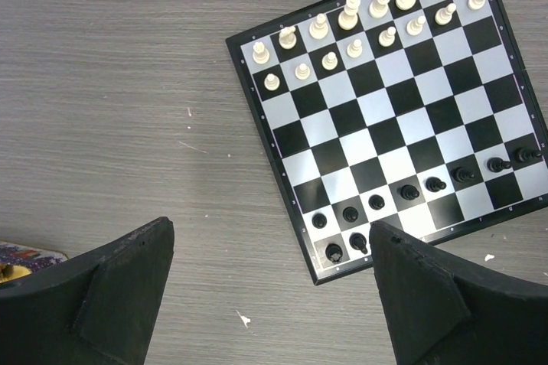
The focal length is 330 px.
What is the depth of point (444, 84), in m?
0.340
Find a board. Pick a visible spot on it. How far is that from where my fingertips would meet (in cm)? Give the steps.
Where the fingertips would meet: pixel (270, 225), depth ≈ 14.9 cm
Board: pixel (421, 109), depth ≈ 34.3 cm
Forward = object depth - fingertip depth = 34.3 - 14.9 = 19.4 cm
Right of the fingertips ≈ 15.4 cm
Down from the fingertips ≈ -9.8 cm
Total distance = √(forward² + right² + down²) = √(19.4² + 15.4² + (-9.8)²) = 26.6 cm
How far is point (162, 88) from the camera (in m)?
0.375
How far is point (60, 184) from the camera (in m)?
0.386
